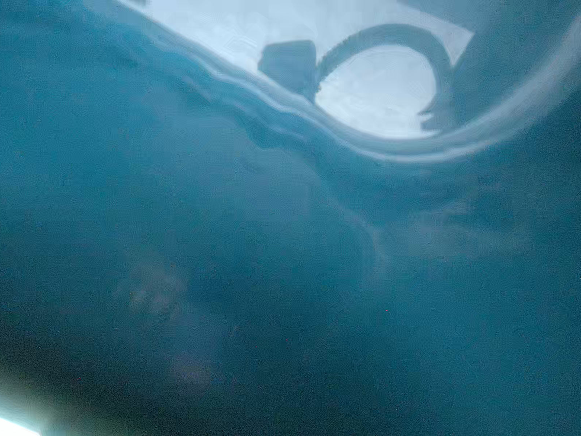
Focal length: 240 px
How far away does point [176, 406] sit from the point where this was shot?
3 inches

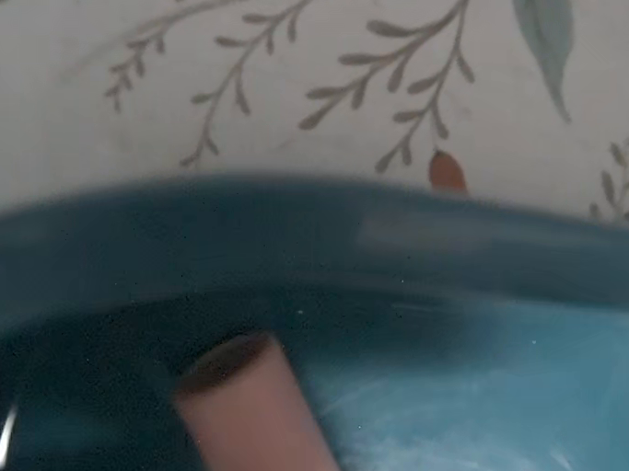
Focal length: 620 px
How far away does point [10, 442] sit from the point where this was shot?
4 inches

